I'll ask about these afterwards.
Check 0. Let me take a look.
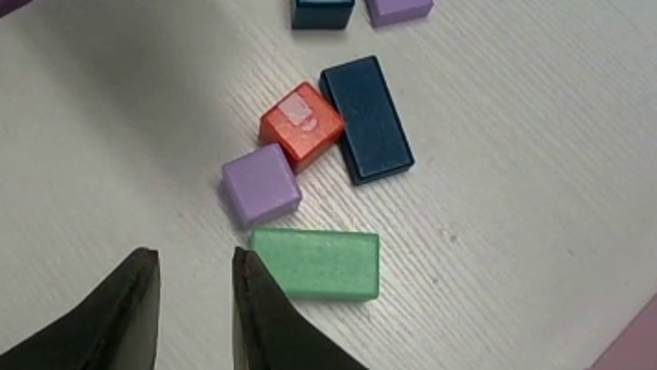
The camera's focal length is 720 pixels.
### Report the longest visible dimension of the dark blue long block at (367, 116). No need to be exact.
60 millimeters

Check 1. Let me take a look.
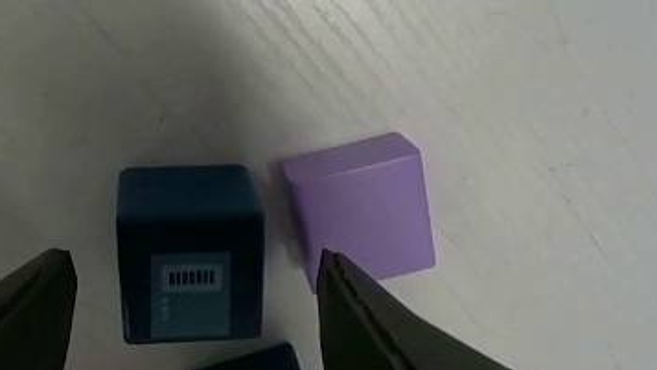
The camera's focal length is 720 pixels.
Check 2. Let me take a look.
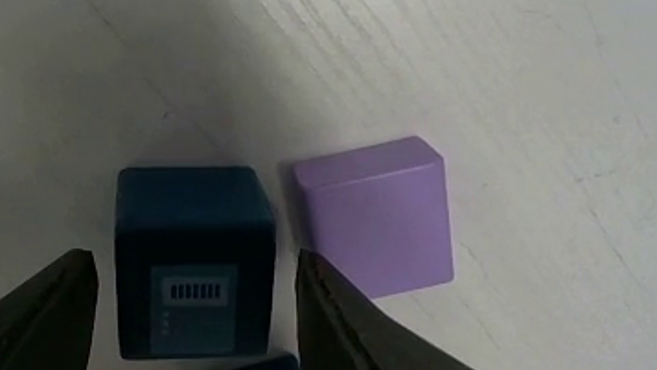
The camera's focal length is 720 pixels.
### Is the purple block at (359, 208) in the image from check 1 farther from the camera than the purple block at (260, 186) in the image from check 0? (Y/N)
N

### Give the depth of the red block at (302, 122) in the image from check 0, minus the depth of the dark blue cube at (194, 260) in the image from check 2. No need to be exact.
209 millimeters

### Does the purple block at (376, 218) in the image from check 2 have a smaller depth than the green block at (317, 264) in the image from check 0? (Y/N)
Y

